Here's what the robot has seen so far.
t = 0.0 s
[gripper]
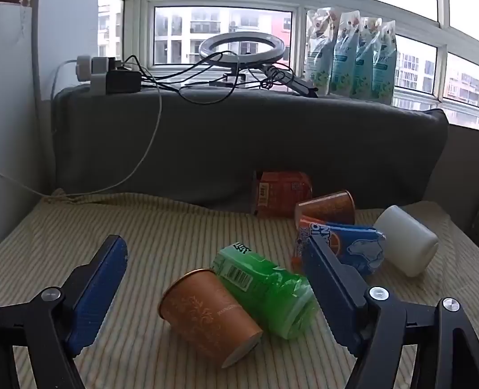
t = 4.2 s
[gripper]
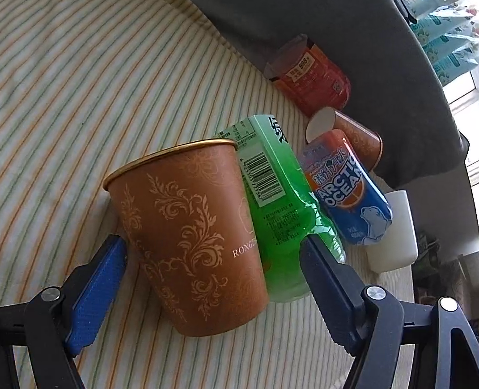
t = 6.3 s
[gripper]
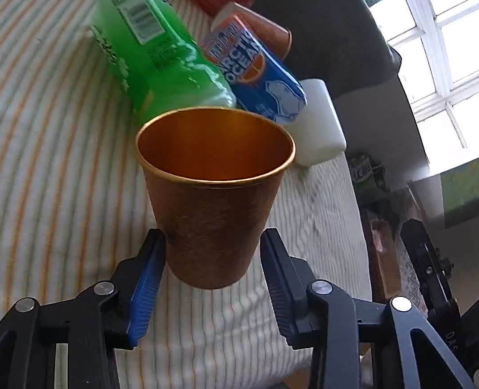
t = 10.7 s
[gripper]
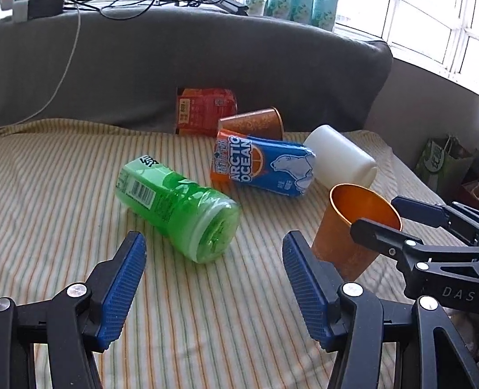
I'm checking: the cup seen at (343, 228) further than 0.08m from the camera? Yes.
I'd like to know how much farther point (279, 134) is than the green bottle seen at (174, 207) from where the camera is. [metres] About 0.148m.
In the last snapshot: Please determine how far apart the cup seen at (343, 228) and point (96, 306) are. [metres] About 0.172m.
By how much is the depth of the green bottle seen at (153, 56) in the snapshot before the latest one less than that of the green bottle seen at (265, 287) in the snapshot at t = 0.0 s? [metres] 0.119m.
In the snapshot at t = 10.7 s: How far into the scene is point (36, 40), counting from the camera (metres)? About 0.309m.
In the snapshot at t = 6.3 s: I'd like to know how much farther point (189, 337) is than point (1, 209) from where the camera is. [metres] About 0.063m.
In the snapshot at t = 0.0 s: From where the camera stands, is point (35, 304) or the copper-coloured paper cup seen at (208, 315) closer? Point (35, 304).
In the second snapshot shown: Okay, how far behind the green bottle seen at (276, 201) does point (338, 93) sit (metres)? About 0.152m.
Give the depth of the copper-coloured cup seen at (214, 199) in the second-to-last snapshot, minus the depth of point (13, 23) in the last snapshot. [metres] -0.187m.
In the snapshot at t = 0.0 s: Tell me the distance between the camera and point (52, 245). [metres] About 0.339m.
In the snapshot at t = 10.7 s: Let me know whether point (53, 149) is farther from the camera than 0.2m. Yes.
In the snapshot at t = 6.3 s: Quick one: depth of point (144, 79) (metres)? About 0.145m.
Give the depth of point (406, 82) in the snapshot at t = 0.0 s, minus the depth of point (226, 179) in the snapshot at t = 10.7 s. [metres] 0.874m.
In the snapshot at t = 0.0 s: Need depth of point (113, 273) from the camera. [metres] About 0.095m.
